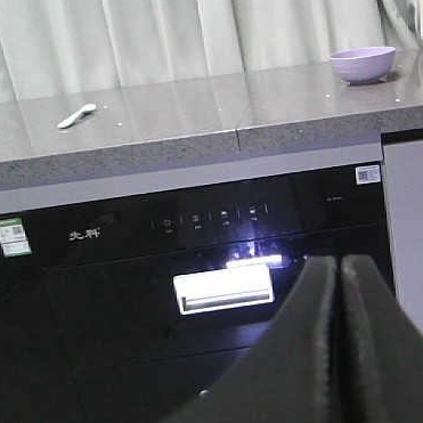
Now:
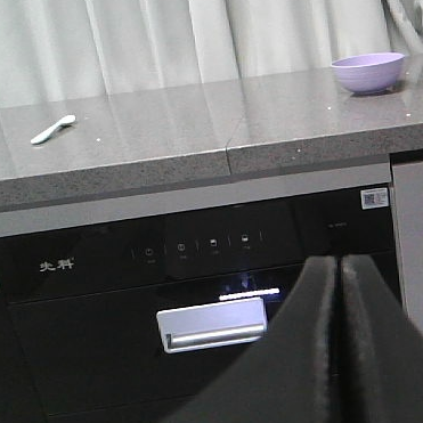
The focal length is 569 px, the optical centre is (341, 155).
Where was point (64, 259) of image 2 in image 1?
[91, 229]
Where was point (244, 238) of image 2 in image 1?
[252, 210]
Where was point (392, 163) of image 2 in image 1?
[383, 143]
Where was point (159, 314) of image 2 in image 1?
[175, 279]
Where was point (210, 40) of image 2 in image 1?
[217, 36]
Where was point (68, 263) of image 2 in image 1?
[95, 233]
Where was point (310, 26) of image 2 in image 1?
[310, 24]
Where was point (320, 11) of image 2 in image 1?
[320, 10]
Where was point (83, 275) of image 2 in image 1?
[107, 244]
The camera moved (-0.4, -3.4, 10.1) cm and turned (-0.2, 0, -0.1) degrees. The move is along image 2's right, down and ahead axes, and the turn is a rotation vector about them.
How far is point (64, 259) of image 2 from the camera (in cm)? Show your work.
In image 1: (91, 229)
Lens distortion: small
Corrected for the turn = (91, 229) rotated by (0.2, 0, 0.1) degrees = (91, 227)
Parallax in y = 227 - 259 = -32 px
Pixels from centre = 227 - 155 = 72 px
Depth = (focal length · move down - pixels from centre · move ahead) / parallax = (569 · (-3.4) - 72 · 10.1) / (-32) = (-1934.6 - 727.2) / (-32) = -2661.8 / (-32) = 83.2 cm
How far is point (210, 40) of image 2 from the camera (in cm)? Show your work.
In image 1: (217, 36)
Lens distortion: small
Corrected for the turn = (217, 36) rotated by (0.2, 0, 0.1) degrees = (217, 34)
Parallax in x = 217 - 210 = 7 px, too small to triangulate
Depth by eye ≈ 137.7 cm
